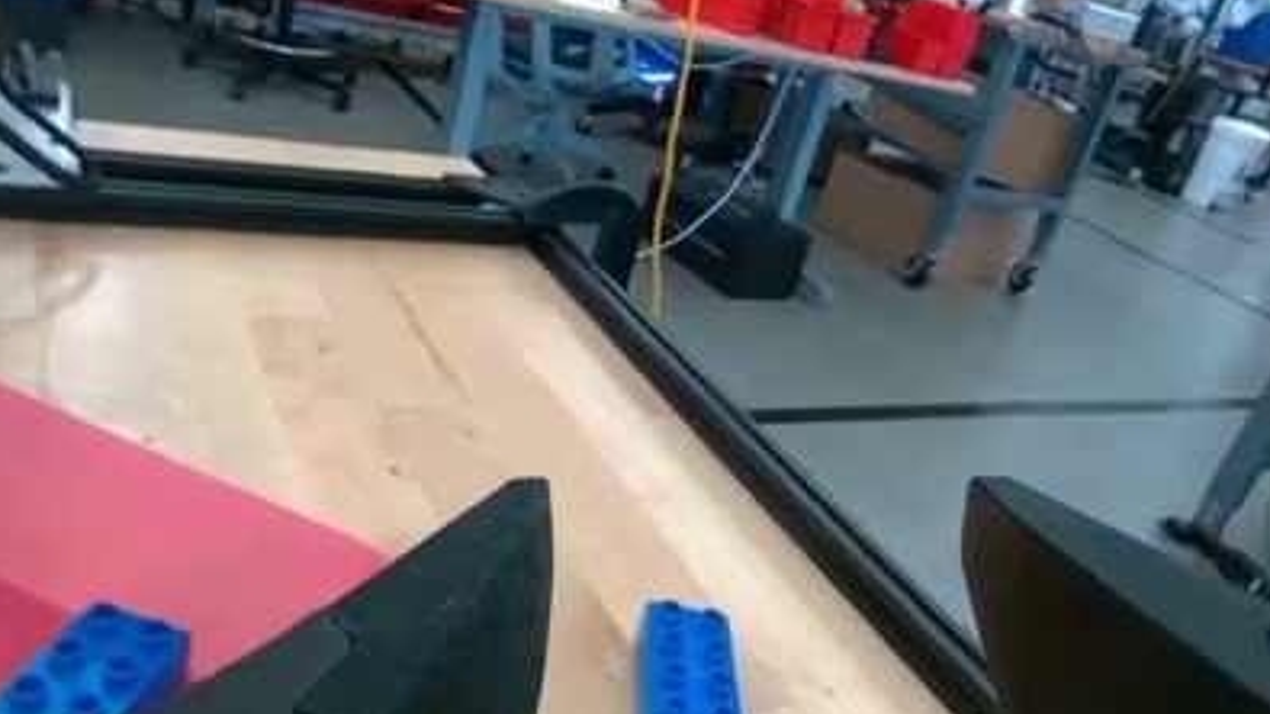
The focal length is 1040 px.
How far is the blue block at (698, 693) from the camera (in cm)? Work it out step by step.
True size ≈ 3.2 cm
Endpoints: (641, 693), (737, 693)
Size in pixels = 737 - 641 = 96 px
Depth = focal length · true size / size in pixels = 1040 · 3.2 / 96 = 34.7 cm
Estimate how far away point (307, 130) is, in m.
3.396
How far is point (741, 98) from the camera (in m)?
3.822
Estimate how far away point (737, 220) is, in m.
3.285
